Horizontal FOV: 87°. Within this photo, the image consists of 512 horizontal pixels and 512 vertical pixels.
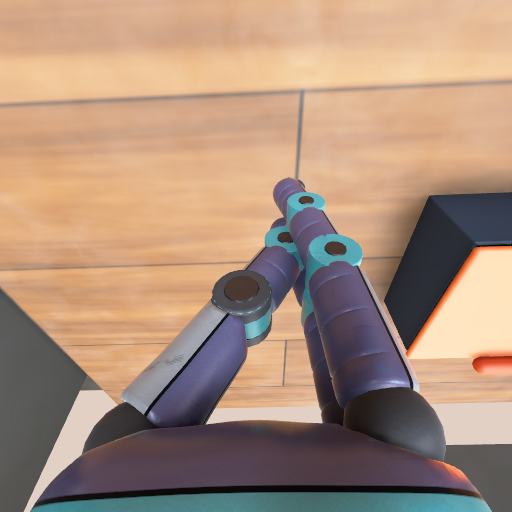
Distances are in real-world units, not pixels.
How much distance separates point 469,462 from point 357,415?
5.317m

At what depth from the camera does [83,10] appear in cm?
13.9

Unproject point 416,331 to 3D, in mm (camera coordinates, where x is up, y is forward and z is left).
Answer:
(-65, 234, -139)

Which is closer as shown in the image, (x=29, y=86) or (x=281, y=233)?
(x=281, y=233)

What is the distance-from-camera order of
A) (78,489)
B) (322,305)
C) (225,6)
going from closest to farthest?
1. (78,489)
2. (322,305)
3. (225,6)

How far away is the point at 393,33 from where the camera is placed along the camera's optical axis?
0.480 feet

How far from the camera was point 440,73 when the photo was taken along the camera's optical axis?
158mm

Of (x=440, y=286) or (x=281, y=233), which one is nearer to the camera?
(x=281, y=233)

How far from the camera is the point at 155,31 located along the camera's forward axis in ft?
0.476

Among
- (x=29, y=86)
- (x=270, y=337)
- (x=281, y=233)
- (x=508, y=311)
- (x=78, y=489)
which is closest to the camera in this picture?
(x=78, y=489)

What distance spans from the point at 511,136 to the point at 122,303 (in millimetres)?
365

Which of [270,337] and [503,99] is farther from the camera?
[270,337]

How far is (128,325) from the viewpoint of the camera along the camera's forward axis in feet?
1.070

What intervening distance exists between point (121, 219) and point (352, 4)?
20.8cm

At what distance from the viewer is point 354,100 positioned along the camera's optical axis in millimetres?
167

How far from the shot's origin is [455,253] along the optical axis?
0.603ft

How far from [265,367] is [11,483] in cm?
221.7

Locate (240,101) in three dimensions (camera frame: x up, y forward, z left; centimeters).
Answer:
(9.6, 16.7, 1.0)

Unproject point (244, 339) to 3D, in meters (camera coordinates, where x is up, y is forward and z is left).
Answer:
(-0.022, 0.070, 0.003)

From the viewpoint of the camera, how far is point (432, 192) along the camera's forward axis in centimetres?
21.0

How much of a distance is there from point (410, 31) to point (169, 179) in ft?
0.560

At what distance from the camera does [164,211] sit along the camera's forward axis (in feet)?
0.721

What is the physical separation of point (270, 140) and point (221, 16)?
0.226ft
